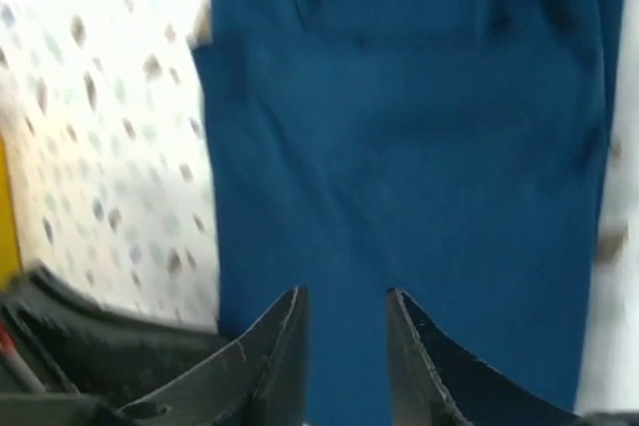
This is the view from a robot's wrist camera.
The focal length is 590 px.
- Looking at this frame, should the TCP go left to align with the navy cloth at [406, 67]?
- nope
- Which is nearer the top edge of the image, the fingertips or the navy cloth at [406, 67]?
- the navy cloth at [406, 67]
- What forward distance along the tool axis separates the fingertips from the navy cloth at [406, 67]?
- around 14.1cm
